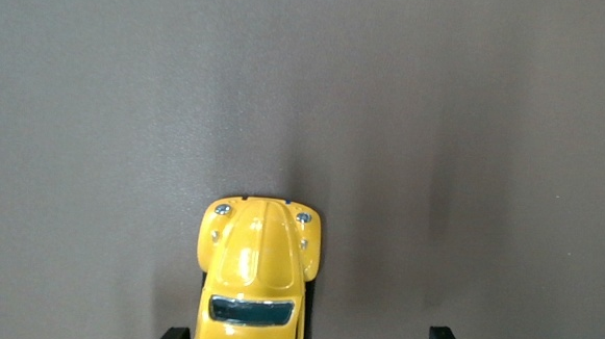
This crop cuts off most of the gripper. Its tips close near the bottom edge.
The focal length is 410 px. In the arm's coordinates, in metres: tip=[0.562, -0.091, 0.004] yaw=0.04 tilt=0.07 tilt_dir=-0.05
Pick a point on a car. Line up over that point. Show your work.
Car: at (252, 314)
Going straight down, the gripper lands at: (310, 318)
Gap right in the image ≈ -0.021 m
Gap up in the image ≈ 0.018 m
Image right, in the arm's axes = (cos(yaw), sin(yaw)) = (cos(0.04), sin(0.04)) = (0.999, 0.040)
Image up, in the arm's axes = (-sin(yaw), cos(yaw)) = (-0.040, 0.999)
Move = gap right * image right + gap up * image up = -0.021 * (0.999, 0.040) + 0.018 * (-0.040, 0.999) = (-0.022, 0.017) m
Goal = tip + move = (0.562, -0.091) + (-0.022, 0.017) = (0.540, -0.074) m
Length of the move = sqrt((-0.022)^2 + 0.017^2) = 0.028 m
Lined up before the move (within 0.02 m)? 0.028 >= 0.02, so no
